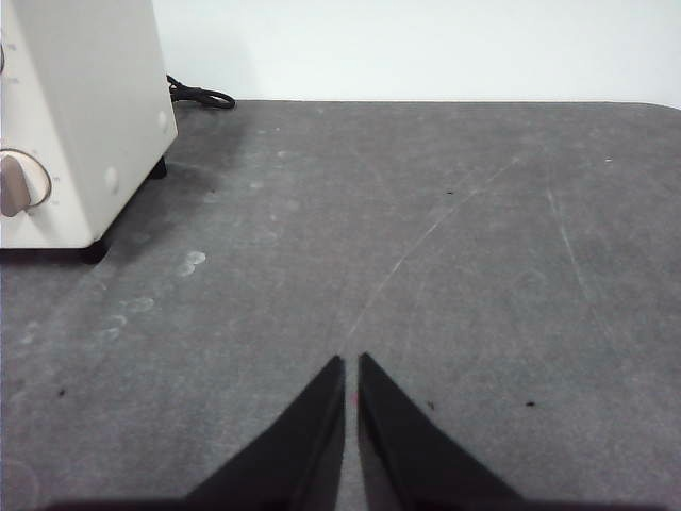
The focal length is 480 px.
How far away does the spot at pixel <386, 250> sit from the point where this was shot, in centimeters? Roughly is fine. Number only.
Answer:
37
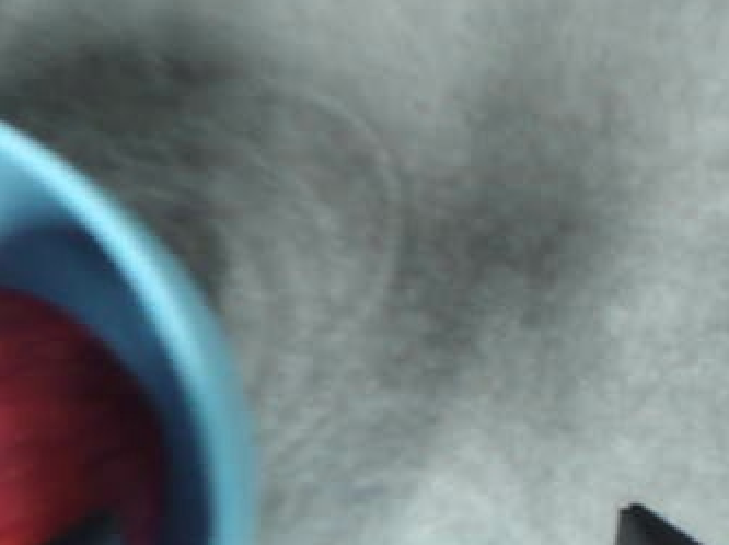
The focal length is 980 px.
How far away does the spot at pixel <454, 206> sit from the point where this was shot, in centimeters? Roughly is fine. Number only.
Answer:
17
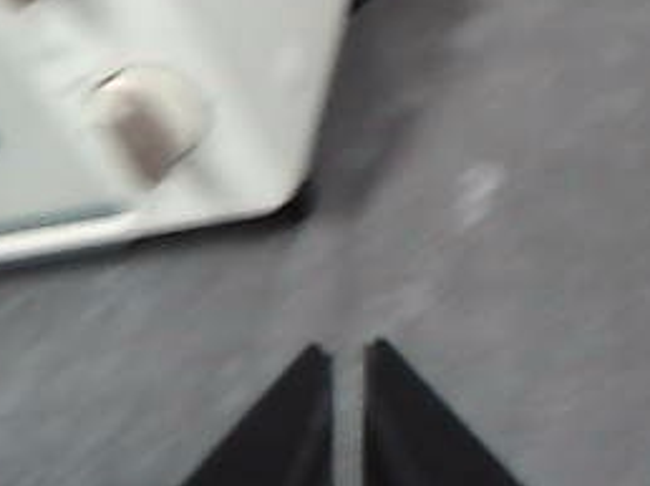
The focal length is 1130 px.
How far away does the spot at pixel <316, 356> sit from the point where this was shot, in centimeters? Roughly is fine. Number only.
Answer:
12
